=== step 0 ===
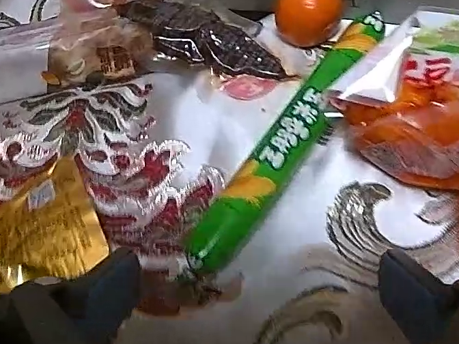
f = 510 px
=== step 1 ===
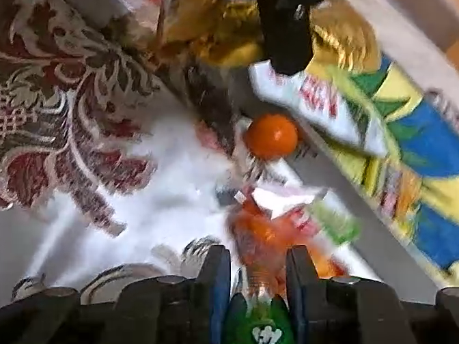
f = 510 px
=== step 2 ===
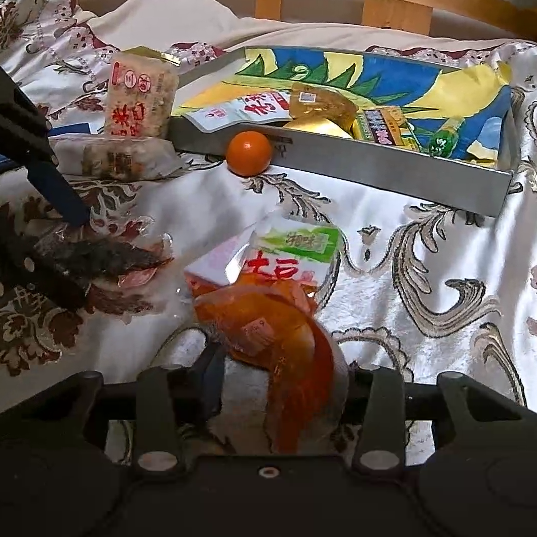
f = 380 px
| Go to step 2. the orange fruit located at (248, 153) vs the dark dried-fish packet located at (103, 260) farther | the orange fruit |
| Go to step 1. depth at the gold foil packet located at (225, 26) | 0.20 m |
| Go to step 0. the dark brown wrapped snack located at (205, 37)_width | 0.03 m |
